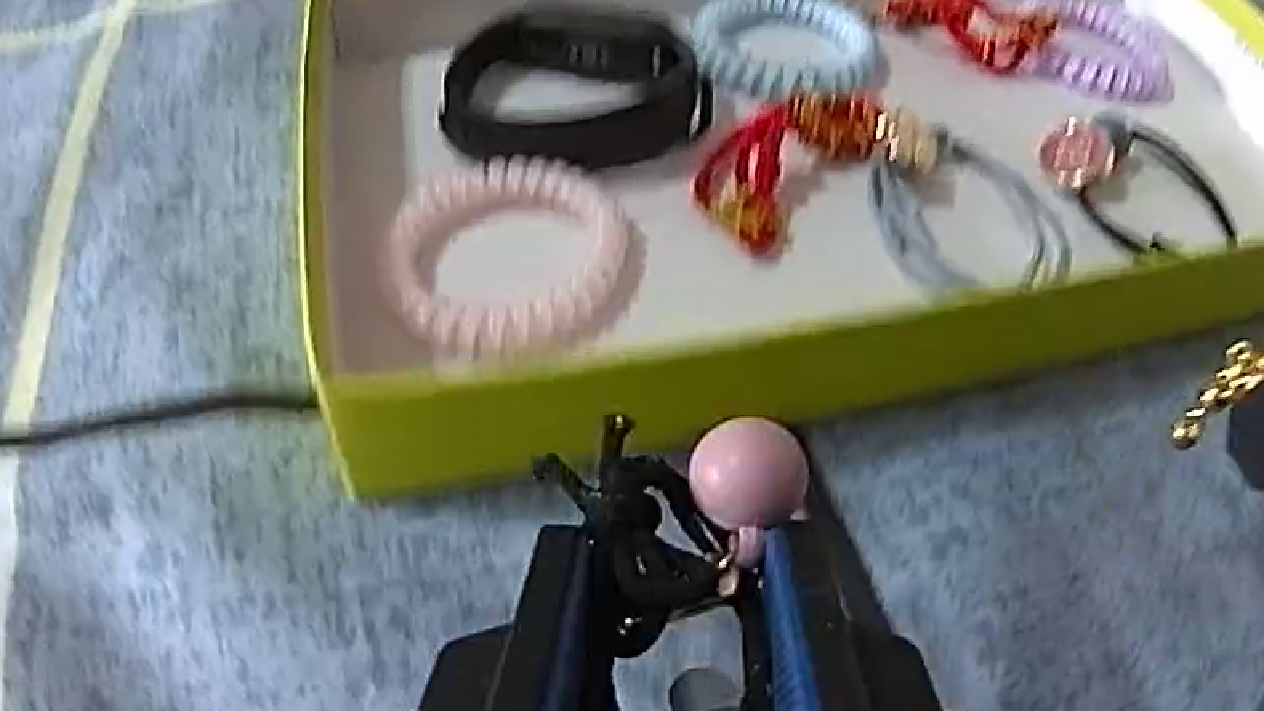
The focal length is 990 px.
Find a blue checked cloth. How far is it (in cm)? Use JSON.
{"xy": [177, 609], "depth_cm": 15.1}
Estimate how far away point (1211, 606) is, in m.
0.167
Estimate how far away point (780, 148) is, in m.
0.244
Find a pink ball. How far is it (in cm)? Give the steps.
Location: (748, 473)
Edges: (695, 502), (802, 448)
Apparent span = √((802 - 695)² + (502 - 448)²) = 120 px
Real span ≈ 1.5 cm
Distance = focal length · real span / apparent span = 990 · 1.5 / 120 = 12.4 cm
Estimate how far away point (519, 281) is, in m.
0.208
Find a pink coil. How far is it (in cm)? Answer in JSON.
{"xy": [513, 257], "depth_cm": 21.3}
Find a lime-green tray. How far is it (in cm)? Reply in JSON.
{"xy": [785, 361], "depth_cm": 17.0}
